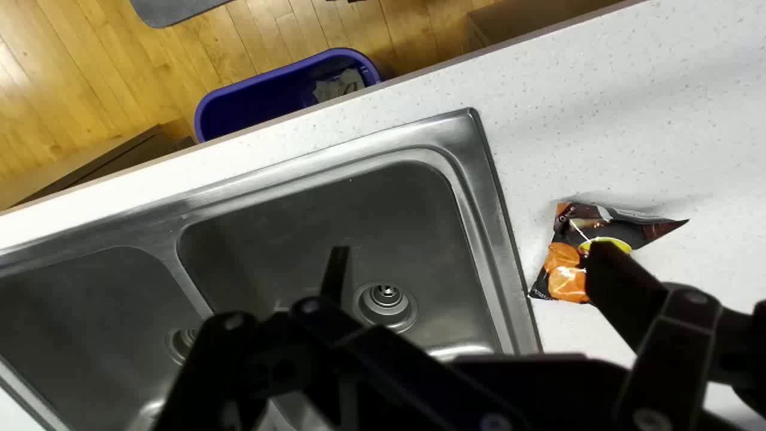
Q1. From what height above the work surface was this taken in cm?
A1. 43.2 centimeters

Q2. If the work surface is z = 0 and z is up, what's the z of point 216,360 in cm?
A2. 36.8 centimeters

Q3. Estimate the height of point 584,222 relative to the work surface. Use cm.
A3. 5.9 centimeters

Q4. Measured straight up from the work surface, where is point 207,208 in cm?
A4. 0.0 centimeters

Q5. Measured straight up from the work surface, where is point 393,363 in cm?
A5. 37.0 centimeters

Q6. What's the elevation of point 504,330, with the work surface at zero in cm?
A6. 0.0 centimeters

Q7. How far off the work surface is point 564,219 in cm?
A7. 4.9 centimeters

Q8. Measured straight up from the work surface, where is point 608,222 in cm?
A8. 6.0 centimeters

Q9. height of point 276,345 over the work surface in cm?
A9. 35.6 centimeters

